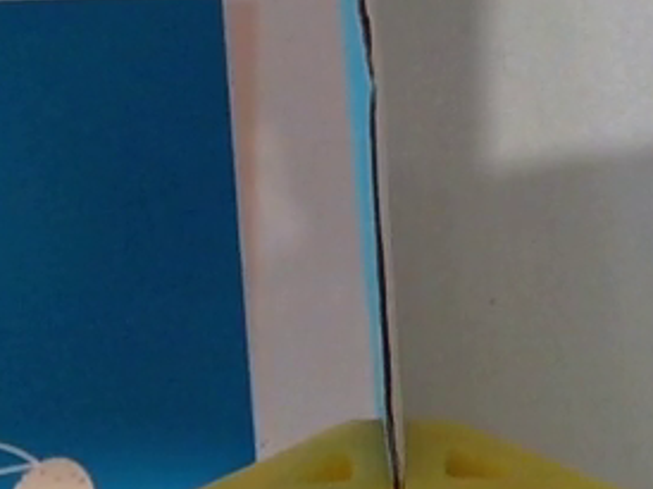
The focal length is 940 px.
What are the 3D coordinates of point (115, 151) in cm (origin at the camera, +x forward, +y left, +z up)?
(44.2, 9.8, 4.4)

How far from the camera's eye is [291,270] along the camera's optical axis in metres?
0.45

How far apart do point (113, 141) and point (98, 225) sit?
0.128 feet

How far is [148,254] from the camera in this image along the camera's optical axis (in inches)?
17.39

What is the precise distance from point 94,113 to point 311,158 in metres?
0.10

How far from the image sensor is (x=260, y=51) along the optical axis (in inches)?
17.86

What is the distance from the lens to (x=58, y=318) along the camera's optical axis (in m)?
0.43

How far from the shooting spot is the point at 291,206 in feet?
1.48

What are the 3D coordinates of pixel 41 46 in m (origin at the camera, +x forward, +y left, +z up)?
(0.441, 0.133, 0.093)

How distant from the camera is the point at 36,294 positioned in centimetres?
43.5

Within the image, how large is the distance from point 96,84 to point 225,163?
7.1 centimetres

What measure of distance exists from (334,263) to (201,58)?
117 mm

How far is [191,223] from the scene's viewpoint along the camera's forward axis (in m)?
0.45

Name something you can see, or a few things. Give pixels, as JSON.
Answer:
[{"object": "paper box", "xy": [349, 25]}]

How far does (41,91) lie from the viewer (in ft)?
1.44
